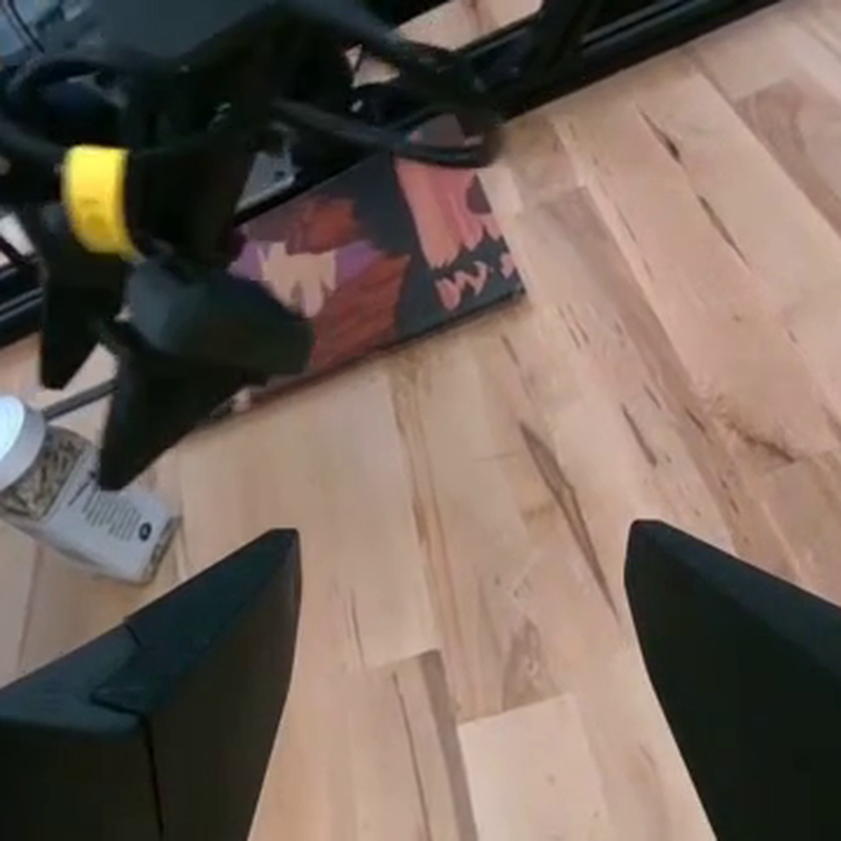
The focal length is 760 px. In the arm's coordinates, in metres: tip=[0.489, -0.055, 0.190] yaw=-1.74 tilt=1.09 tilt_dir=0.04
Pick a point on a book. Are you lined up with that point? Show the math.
Book: at (351, 258)
Going straight down, the gripper lands at: (650, 832)
Offset right in the image ≈ -0.107 m
Offset up in the image ≈ 0.303 m
Image right, in the arm's axes = (cos(yaw), sin(yaw)) = (cos(-1.74), sin(-1.74)) = (-0.168, -0.986)
Image up, in the arm's axes = (-sin(yaw), cos(yaw)) = (0.986, -0.168)
Move = offset right * image right + offset up * image up = -0.107 * (-0.168, -0.986) + 0.303 * (0.986, -0.168) = (0.317, 0.055) m
Goal = tip + move = (0.489, -0.055) + (0.317, 0.055) = (0.806, 0.000) m
Length of the move = sqrt(0.317^2 + 0.055^2) = 0.322 m
Lined up (within 0.02 m)? 0.322 >= 0.02, so no
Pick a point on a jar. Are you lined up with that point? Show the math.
Jar: at (64, 482)
Going straight down, the gripper lands at: (650, 832)
Offset right in the image ≈ -0.210 m
Offset up in the image ≈ 0.135 m
Image right, in the arm's axes = (cos(yaw), sin(yaw)) = (cos(-1.74), sin(-1.74)) = (-0.168, -0.986)
Image up, in the arm's axes = (-sin(yaw), cos(yaw)) = (0.986, -0.168)
Move = offset right * image right + offset up * image up = -0.210 * (-0.168, -0.986) + 0.135 * (0.986, -0.168) = (0.168, 0.184) m
Goal = tip + move = (0.489, -0.055) + (0.168, 0.184) = (0.657, 0.129) m
Length of the move = sqrt(0.168^2 + 0.184^2) = 0.249 m
Lined up (within 0.02 m)? 0.249 >= 0.02, so no
